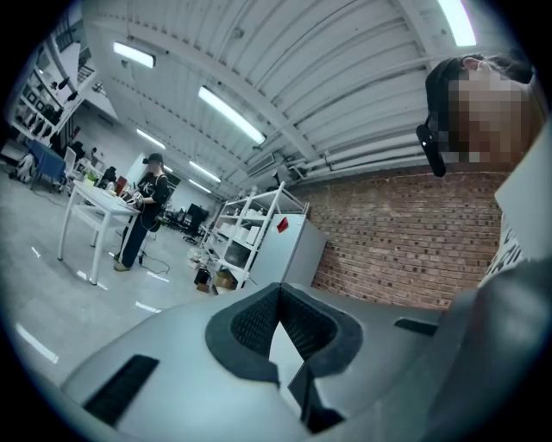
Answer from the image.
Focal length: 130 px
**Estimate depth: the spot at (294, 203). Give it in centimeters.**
200.4 centimeters

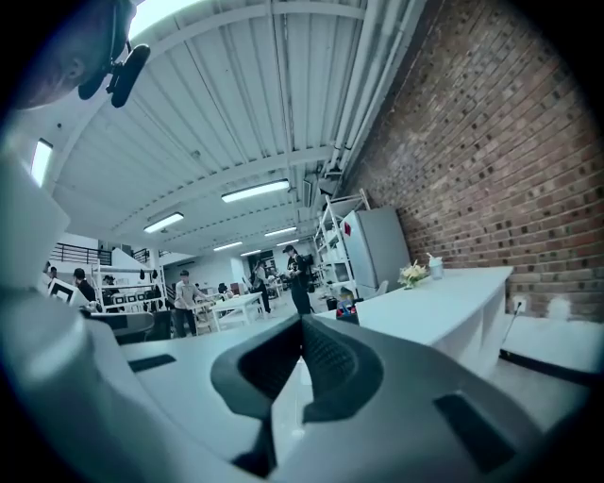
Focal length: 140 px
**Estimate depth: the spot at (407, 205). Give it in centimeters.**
135.6 centimeters

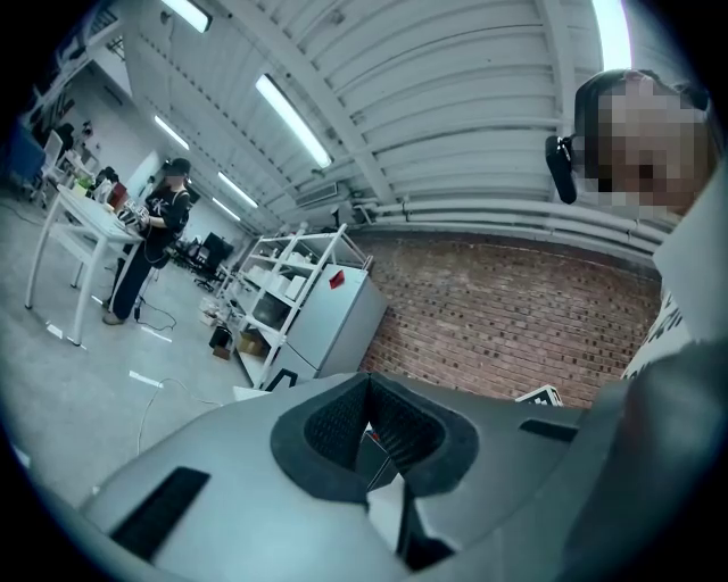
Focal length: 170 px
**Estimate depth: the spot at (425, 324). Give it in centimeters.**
155.3 centimeters

